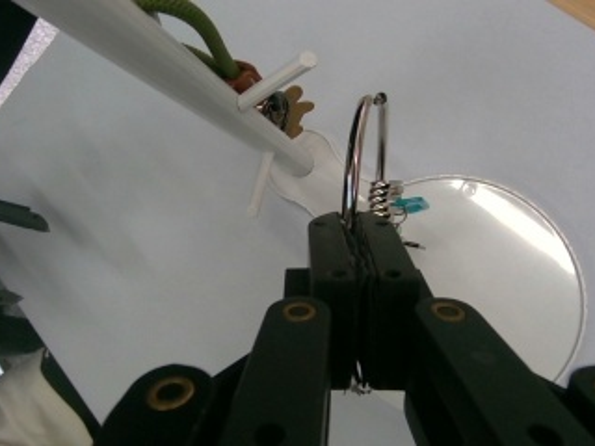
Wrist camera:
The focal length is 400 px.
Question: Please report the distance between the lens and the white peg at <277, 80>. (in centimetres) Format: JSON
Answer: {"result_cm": 16.8}

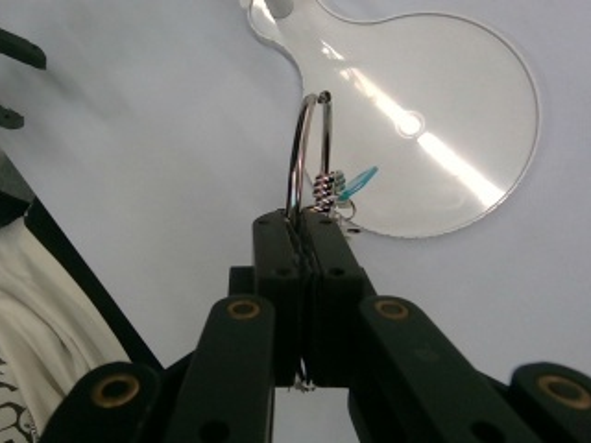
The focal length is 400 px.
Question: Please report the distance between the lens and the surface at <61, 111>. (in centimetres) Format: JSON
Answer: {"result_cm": 39.1}

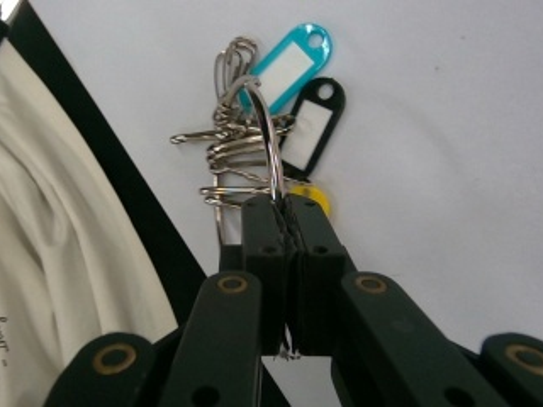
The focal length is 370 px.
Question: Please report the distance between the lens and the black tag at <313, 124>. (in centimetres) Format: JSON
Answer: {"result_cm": 16.3}

